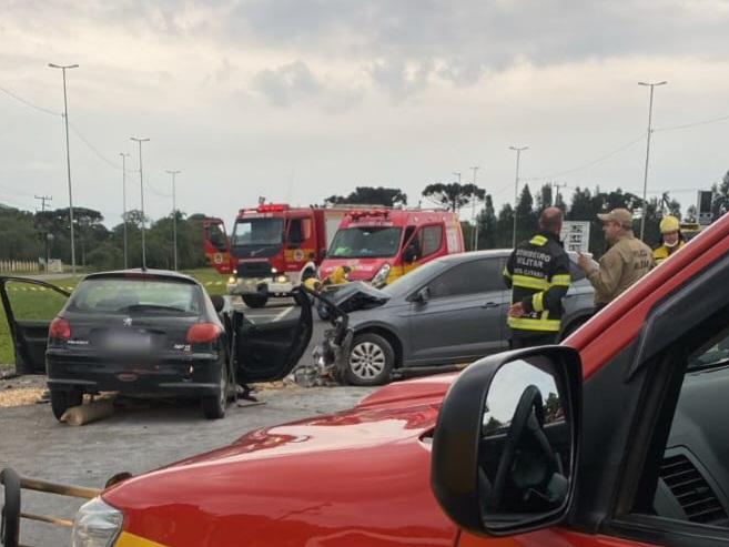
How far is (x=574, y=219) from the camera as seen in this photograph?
6360 mm

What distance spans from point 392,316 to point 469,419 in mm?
7700

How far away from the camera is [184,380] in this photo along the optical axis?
661 centimetres

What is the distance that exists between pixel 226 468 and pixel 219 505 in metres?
0.12

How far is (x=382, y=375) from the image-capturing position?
878 cm

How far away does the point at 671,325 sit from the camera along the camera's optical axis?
3.79ft

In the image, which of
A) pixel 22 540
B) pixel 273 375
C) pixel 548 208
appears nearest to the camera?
pixel 22 540

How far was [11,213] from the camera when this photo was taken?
58764 millimetres

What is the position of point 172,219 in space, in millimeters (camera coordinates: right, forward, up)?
(-14304, 52919, 4050)

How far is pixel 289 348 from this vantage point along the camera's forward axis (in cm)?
762

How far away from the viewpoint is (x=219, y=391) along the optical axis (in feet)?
22.4

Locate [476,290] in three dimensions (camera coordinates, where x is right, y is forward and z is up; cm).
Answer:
(141, 900, -21)

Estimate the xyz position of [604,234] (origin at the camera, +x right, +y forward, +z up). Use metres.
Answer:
(2.14, 6.38, 0.35)

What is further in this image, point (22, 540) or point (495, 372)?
point (22, 540)

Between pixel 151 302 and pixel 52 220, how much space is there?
203ft

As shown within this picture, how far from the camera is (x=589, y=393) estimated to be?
1.22 metres

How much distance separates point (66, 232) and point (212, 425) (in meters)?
49.5

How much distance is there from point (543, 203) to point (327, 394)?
3264 millimetres

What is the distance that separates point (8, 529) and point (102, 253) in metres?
51.7

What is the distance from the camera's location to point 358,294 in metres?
8.95

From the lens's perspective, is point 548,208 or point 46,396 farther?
point 46,396

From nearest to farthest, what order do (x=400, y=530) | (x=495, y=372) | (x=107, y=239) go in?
(x=495, y=372) < (x=400, y=530) < (x=107, y=239)

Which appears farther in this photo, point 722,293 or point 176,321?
point 176,321
